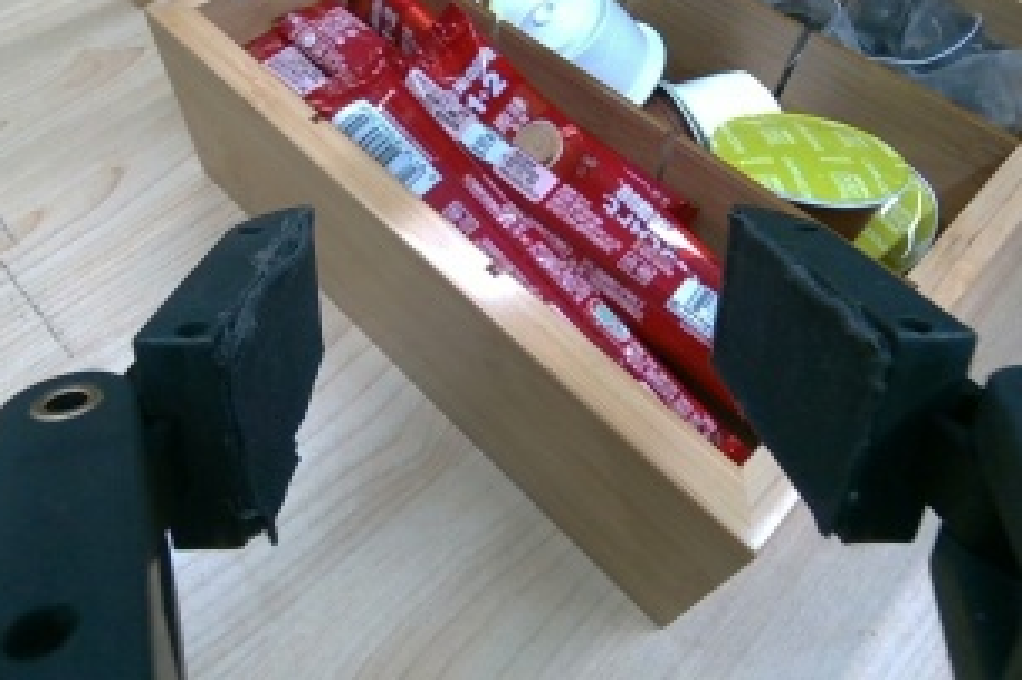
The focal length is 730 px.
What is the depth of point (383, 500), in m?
0.212
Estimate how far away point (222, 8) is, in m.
0.235
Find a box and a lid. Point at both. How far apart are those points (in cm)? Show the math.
Box: at (671, 514), depth: about 15.1 cm
Lid: at (819, 162), depth: about 19.8 cm
Difference across the image: about 9.7 cm
Depth difference = 19.8 - 15.1 = 4.7 cm
Straight-line distance = sqrt(difference across the image^2 + depth difference^2) = sqrt(9.7^2 + 4.7^2) = 10.8 cm
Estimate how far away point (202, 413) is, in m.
0.076
